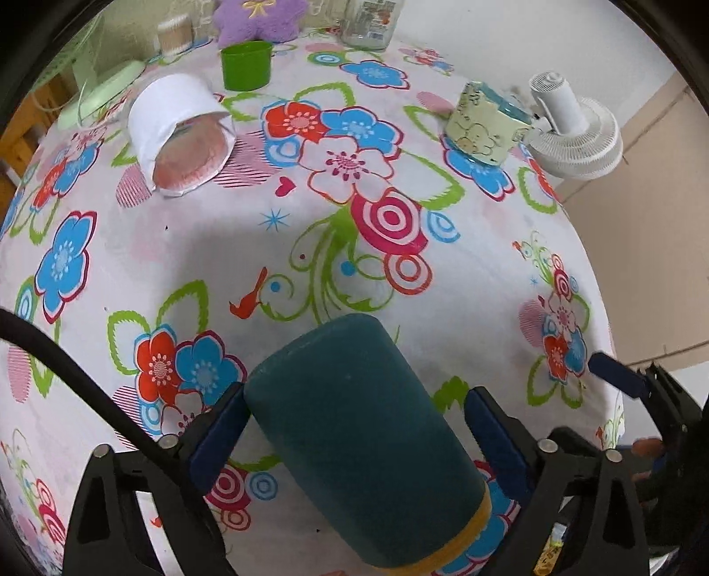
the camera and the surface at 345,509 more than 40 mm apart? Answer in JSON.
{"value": true}
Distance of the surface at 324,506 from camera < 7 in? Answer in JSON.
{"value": true}
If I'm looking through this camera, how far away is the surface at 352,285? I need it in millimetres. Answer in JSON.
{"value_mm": 151}
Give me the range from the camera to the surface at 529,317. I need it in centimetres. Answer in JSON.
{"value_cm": 17}
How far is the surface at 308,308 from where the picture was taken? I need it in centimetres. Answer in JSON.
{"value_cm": 14}
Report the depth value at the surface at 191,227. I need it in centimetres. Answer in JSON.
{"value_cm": 14}
